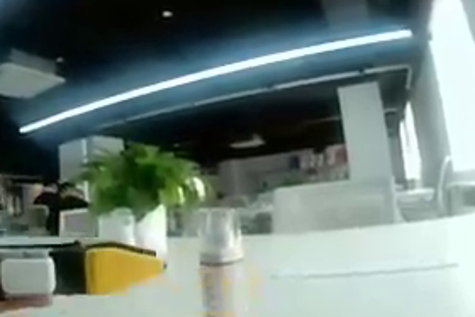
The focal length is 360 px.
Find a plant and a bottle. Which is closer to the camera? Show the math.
Plant: at (138, 178), depth ≈ 94.5 cm
Bottle: at (221, 234), depth ≈ 26.4 cm
Compare the depths: 26.4 < 94.5
Closer to the camera: bottle
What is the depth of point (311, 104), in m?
5.35
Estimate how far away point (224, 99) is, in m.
4.97
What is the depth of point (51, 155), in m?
5.38
